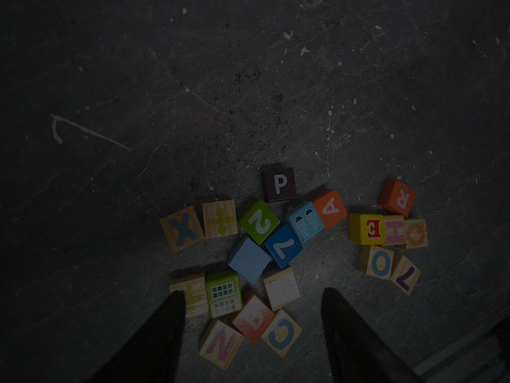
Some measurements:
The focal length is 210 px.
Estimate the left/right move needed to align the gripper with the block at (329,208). 3.0 inches to the right
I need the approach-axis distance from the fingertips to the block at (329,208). 4.7 inches
